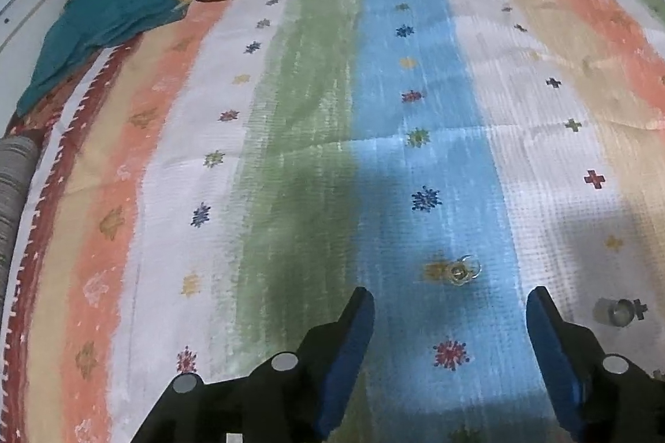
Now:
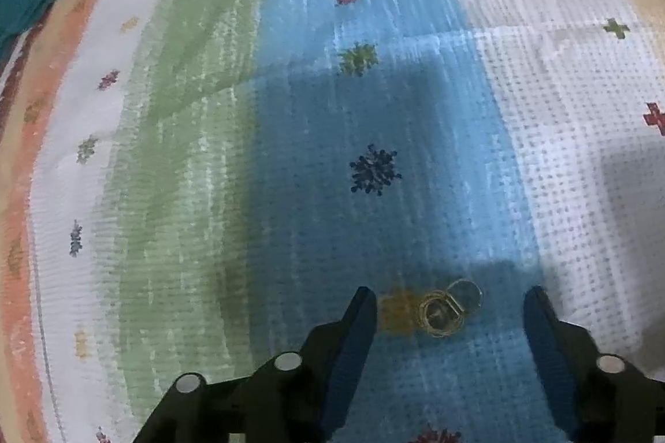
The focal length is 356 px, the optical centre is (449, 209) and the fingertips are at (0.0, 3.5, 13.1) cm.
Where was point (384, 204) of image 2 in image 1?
[430, 217]
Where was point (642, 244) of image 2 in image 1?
[579, 249]
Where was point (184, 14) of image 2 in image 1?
[291, 85]
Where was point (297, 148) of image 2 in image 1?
[381, 183]
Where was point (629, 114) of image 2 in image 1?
[573, 176]
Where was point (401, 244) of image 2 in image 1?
[439, 237]
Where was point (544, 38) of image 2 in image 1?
[526, 132]
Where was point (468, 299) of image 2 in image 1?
[474, 268]
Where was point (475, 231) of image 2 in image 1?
[480, 233]
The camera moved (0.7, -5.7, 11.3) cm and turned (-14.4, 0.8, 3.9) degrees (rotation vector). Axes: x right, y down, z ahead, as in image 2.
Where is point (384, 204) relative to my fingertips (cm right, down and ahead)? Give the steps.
Same point in image 1: (430, 217)
Lens distortion: small
Corrected for the turn = (430, 217) rotated by (14.4, -0.8, -3.9) degrees = (422, 128)
Shift in y = 128 - 204 = -76 px
Pixels from centre = 128 - 209 = -81 px
Depth = (focal length · move down - pixels from centre · move ahead) / shift = (356 · (-5.7) - (-81) · 11.3) / (-76) = (-2029.2 - (-915.3)) / (-76) = -1113.9 / (-76) = 14.7 cm
Right of the camera = (x - centre x) · depth / focal length = (384 - 449) · 14.7 / 356 = -2.7 cm
Down from the camera = (y - centre y) · depth / focal length = (204 - 209) · 14.7 / 356 = -0.2 cm
Offset = (right, down, depth) - fingertips = (-2.7, -0.2, 14.7) - (0.0, 3.5, 13.1) = (-2.7, -3.7, 1.6) cm
If I closed now, would that point be between the fingertips? no
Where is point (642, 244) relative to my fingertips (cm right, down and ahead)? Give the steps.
Same point in image 1: (579, 249)
Lens distortion: significant, but it mostly cancels in the depth
Corrected for the turn = (579, 249) rotated by (14.4, -0.8, -3.9) degrees = (574, 150)
Shift in y = 150 - 244 = -94 px
Pixels from centre = 150 - 209 = -59 px
Depth = (focal length · move down - pixels from centre · move ahead) / shift = (356 · (-5.7) - (-59) · 11.3) / (-94) = (-2029.2 - (-666.7)) / (-94) = -1362.5 / (-94) = 14.5 cm
Right of the camera ≈ 8.8 cm
Down from the camera ≈ 1.6 cm
Offset = (right, down, depth) - fingertips = (8.8, 1.6, 14.5) - (0.0, 3.5, 13.1) = (8.8, -1.9, 1.4) cm
If I closed now, would that point be between the fingertips? no
